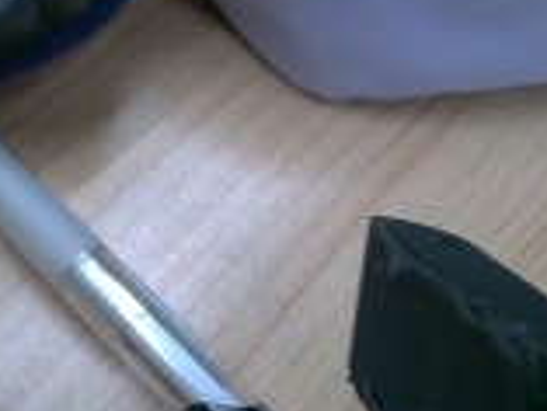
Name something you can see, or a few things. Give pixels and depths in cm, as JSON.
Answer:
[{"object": "pen", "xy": [175, 377], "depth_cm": 11.9}]

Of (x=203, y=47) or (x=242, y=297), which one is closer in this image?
(x=242, y=297)

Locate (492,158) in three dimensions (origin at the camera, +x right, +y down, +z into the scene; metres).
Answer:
(0.042, -0.009, 0.168)

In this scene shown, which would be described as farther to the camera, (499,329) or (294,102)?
(294,102)

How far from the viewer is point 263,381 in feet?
0.429

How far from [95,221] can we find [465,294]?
0.076 m

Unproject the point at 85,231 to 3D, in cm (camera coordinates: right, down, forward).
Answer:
(-3.2, 0.4, 12.8)

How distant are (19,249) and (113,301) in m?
0.022

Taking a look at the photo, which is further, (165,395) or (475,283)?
(165,395)

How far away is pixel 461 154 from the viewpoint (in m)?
0.167

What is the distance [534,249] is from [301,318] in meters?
0.049

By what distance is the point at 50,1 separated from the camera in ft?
0.417

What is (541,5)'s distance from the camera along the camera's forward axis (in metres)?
0.157

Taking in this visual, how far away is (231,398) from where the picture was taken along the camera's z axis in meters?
0.118

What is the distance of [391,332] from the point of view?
0.321 ft

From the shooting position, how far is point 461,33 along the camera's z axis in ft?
0.516

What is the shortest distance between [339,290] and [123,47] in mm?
70

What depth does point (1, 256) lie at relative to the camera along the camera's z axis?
0.132 meters
